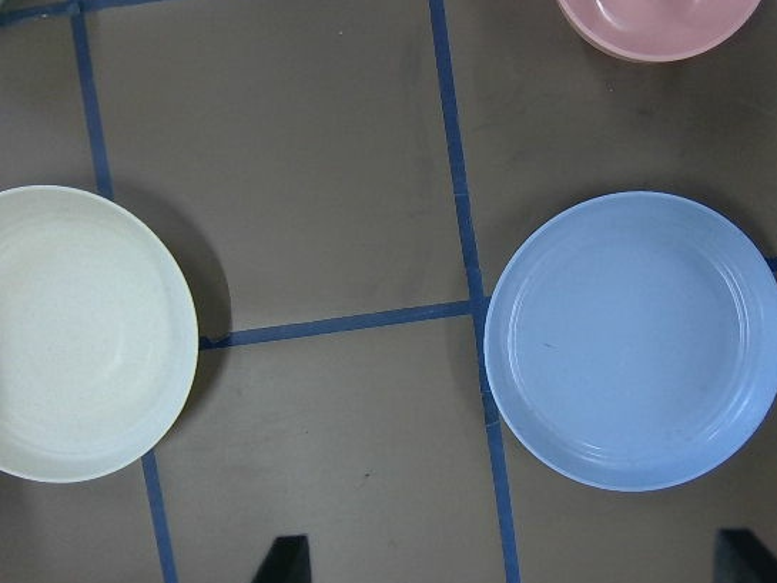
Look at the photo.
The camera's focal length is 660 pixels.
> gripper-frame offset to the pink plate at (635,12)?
right by 4.1 inches, then up by 8.7 inches, then forward by 12.0 inches
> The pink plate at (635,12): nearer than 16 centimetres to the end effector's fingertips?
no
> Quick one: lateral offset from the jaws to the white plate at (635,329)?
right by 4.3 inches
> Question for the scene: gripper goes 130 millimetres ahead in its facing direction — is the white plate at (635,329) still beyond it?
yes
